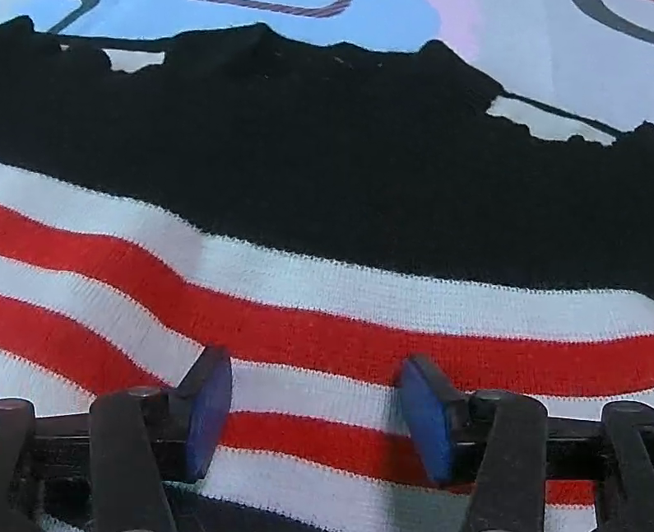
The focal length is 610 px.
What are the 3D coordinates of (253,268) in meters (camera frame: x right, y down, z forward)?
(-0.022, 0.001, 0.182)

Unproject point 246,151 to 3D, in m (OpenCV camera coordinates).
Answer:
(-0.030, -0.043, 0.228)

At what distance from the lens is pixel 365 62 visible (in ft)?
0.93

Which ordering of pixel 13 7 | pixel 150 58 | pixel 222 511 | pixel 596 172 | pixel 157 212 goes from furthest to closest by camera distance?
pixel 13 7 > pixel 150 58 > pixel 596 172 > pixel 157 212 > pixel 222 511

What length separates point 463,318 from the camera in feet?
0.57

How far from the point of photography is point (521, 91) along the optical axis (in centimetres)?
28.8

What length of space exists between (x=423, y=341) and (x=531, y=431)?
8.4 cm

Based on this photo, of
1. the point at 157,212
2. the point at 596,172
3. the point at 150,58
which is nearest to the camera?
the point at 157,212

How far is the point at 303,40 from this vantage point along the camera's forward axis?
1.014 ft

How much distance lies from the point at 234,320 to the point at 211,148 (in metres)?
0.08

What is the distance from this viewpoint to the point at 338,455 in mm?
146

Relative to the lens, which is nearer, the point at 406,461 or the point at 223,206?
the point at 406,461

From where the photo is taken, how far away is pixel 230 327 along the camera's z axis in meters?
0.17

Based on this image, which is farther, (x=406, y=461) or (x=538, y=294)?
(x=538, y=294)

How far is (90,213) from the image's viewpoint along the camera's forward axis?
18.6 centimetres

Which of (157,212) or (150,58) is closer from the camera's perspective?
(157,212)

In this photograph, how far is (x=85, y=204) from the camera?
19.0cm

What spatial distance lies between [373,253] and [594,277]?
0.07 metres

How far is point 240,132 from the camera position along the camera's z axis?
9.53 inches

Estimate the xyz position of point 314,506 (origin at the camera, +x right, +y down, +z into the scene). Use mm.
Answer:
(-3, 56, 136)

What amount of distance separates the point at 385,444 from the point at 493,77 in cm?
21.4

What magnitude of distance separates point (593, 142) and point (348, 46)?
0.425 feet

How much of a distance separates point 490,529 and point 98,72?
0.27 metres
